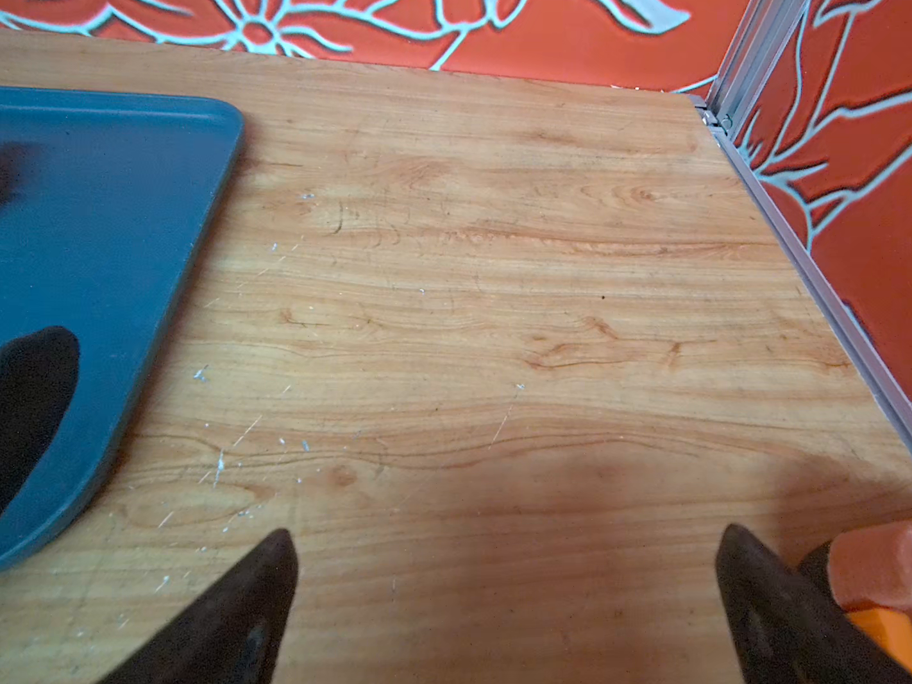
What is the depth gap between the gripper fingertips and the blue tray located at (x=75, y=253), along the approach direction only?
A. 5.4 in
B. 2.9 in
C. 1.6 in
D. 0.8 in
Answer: A
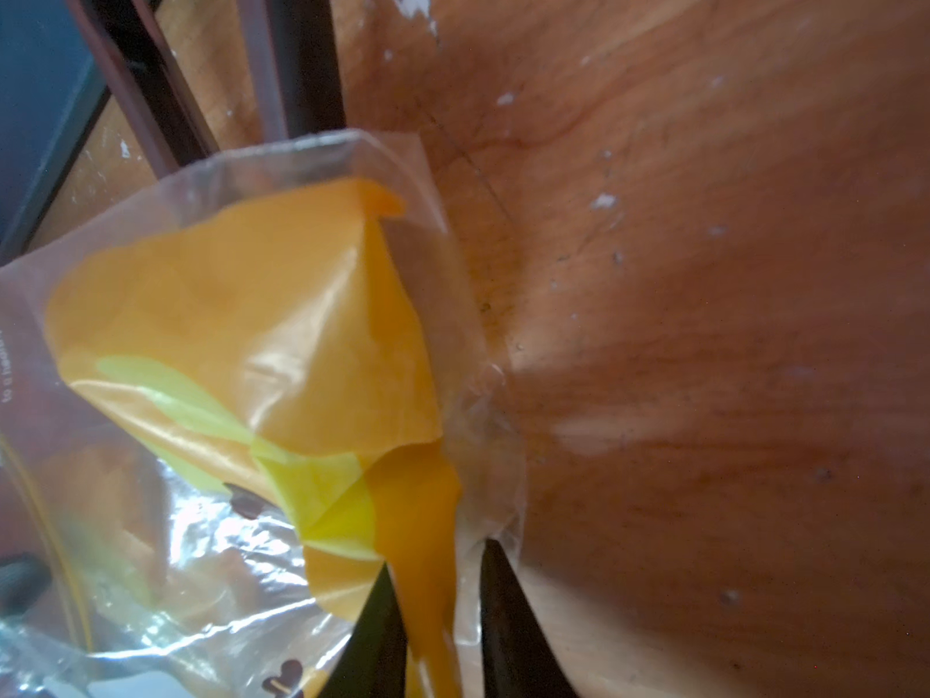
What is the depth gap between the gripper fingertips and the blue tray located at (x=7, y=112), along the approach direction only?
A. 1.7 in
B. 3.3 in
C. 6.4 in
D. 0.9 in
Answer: C
